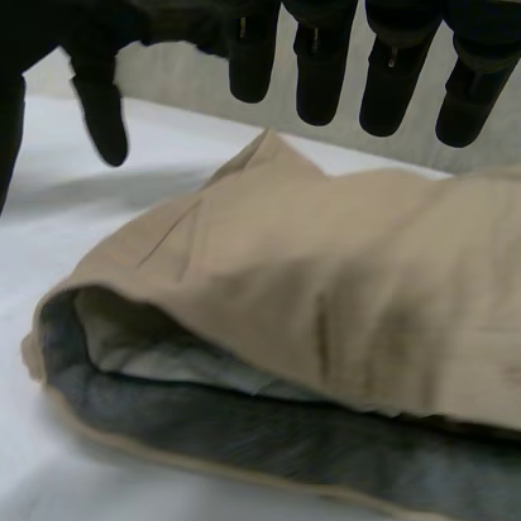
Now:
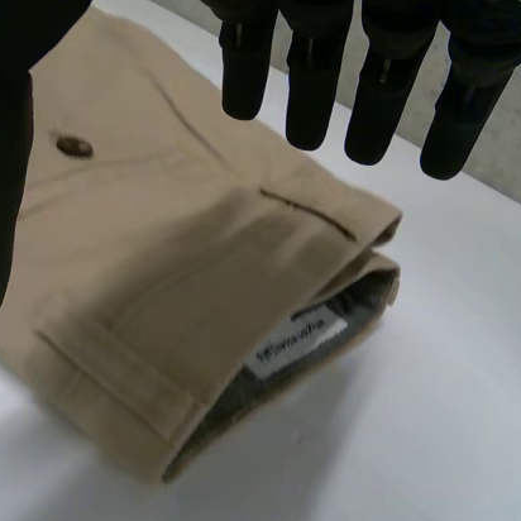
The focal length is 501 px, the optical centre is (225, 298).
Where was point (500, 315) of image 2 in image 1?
out of view
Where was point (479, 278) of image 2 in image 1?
out of view
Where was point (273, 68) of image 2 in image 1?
[420, 167]
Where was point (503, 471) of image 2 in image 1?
out of view
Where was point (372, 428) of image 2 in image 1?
out of view
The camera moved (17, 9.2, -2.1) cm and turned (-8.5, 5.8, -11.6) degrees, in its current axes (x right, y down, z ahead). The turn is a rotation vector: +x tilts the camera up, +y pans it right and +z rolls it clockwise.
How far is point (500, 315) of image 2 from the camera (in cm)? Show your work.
Same point in image 1: out of view, so can't triangulate
Depth ≈ 33.0 cm
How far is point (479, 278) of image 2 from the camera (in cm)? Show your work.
Same point in image 1: out of view, so can't triangulate
Depth ≈ 36.5 cm
